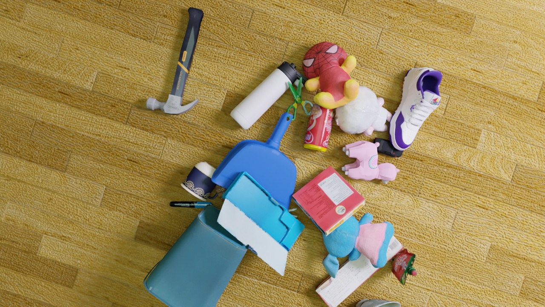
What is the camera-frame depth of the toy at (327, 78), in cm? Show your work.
Opposite edges: (329, 42), (329, 109)
Real size parallel to the image plane ≈ 18.2 cm
Apparent size = 109 - 42 = 67 px
Focal length ≈ 390 px
Depth = focal length × real size / apparent size = 390 × 18.2 / 67 = 105.9 cm
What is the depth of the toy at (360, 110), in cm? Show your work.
Opposite edges: (335, 114), (391, 114)
Real size parallel to the image plane ≈ 15.9 cm
Apparent size = 391 - 335 = 56 px
Depth = focal length × real size / apparent size = 390 × 15.9 / 56 = 110.7 cm
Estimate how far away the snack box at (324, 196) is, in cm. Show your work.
Opposite edges: (311, 179), (346, 220)
Real size parallel to the image plane ≈ 14.8 cm
Apparent size = √((346 - 311)² + (220 - 179)²) = 54 px
Depth = focal length × real size / apparent size = 390 × 14.8 / 54 = 106.9 cm
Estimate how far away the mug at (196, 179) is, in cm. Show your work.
Opposite edges: (188, 174), (216, 195)
Real size parallel to the image plane ≈ 10.0 cm
Apparent size = √((216 - 188)² + (195 - 174)²) = 35 px
Depth = focal length × real size / apparent size = 390 × 10.0 / 35 = 111.4 cm
